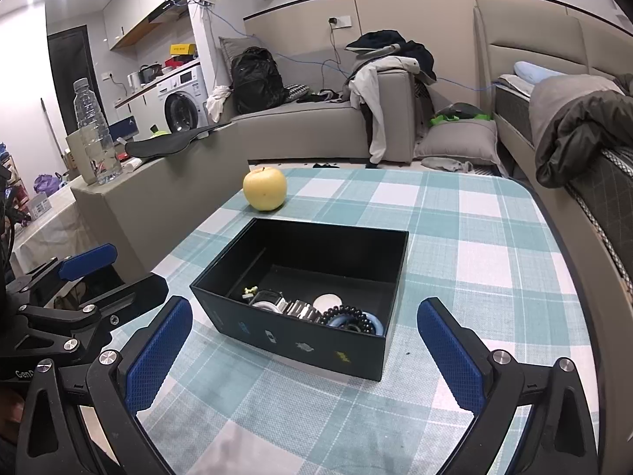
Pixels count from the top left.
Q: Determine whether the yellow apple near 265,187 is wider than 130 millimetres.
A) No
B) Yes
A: A
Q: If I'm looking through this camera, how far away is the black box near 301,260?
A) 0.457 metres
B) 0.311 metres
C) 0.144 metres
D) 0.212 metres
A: B
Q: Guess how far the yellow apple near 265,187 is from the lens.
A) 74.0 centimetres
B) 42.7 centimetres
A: B
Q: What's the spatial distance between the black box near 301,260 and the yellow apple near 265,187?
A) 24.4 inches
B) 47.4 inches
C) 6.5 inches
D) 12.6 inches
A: C
